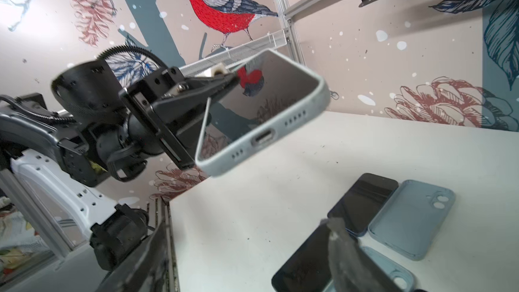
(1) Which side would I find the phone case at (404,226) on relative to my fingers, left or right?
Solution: right
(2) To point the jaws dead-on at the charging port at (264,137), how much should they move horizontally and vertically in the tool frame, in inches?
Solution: right by 0.3, up by 1.6
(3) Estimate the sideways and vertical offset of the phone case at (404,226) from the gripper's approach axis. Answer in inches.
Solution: right by 10.1, down by 8.0
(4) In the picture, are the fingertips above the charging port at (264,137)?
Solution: no
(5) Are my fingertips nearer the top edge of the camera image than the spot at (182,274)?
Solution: yes
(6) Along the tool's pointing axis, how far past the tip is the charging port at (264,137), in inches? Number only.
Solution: 0.6
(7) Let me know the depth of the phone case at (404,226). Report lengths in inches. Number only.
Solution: 12.8
